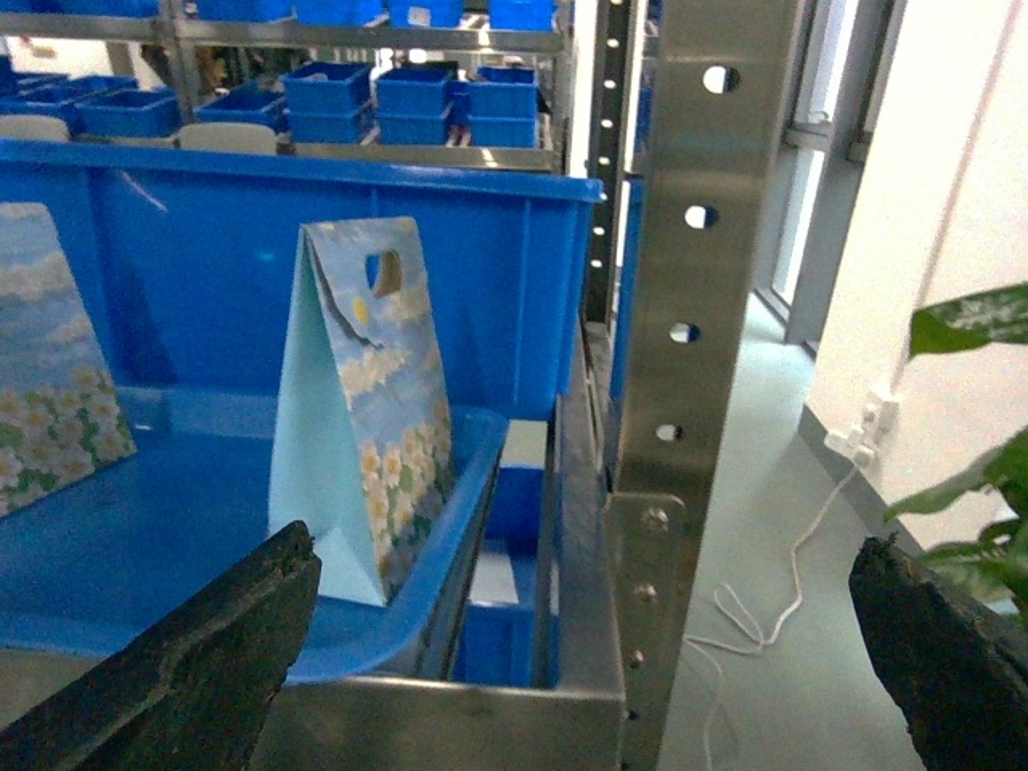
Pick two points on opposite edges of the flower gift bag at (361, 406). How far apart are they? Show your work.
Physical span ≈ 15.6 cm
Edges: (361, 220), (361, 601)
Apparent span = 601 − 220 = 381 px
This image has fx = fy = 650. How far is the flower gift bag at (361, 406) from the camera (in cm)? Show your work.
Distance = focal length × physical span ÷ apparent span = 650 × 15.6 ÷ 381 = 26.6 cm
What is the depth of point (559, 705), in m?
0.201
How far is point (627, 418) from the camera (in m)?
0.299
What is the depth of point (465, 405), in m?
0.454
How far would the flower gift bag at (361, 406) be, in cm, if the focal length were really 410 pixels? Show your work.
Distance = focal length × physical span ÷ apparent span = 410 × 15.6 ÷ 381 = 16.8 cm
